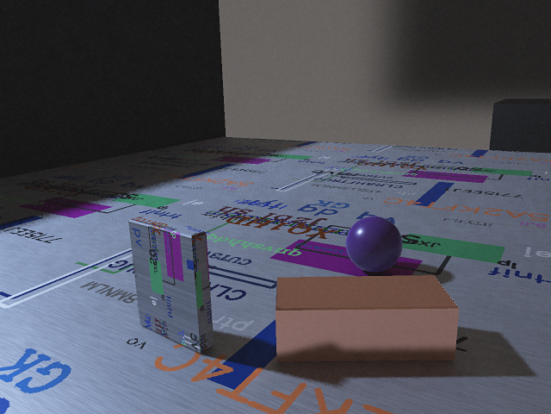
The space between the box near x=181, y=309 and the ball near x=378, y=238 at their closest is 12 centimetres.
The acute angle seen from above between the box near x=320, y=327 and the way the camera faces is 88°.
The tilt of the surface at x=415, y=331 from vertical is 0°.
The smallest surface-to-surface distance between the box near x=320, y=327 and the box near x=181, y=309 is 3 centimetres.
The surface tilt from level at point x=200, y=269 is 90°.
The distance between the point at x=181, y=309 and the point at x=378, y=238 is 14 centimetres.
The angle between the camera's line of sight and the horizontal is 15°.
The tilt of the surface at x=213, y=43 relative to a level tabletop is 90°.
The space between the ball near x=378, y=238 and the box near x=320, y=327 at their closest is 6 centimetres.
